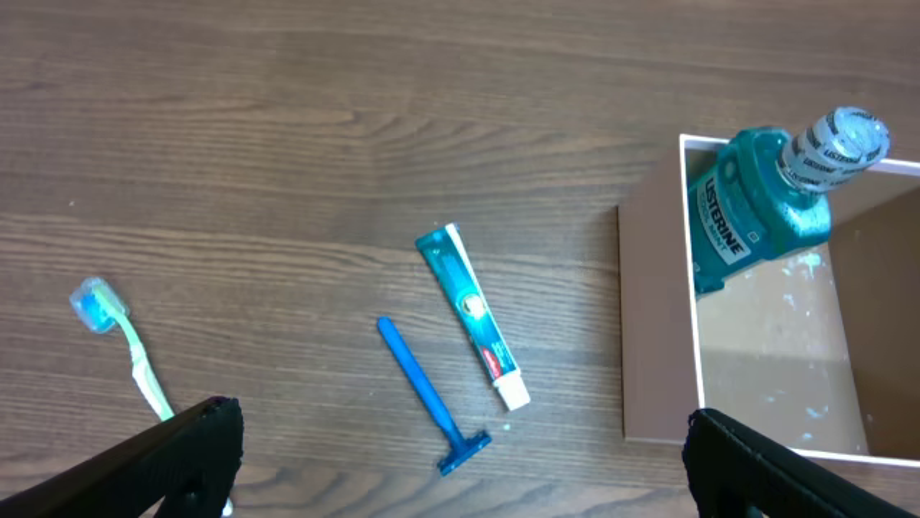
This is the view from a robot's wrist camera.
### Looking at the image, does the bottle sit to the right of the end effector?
yes

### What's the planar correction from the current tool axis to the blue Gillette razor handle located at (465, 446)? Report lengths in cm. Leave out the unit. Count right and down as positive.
(0.3, 17.5)

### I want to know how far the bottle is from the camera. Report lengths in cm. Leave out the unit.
25.1

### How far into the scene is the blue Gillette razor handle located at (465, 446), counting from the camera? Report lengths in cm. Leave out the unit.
30.9

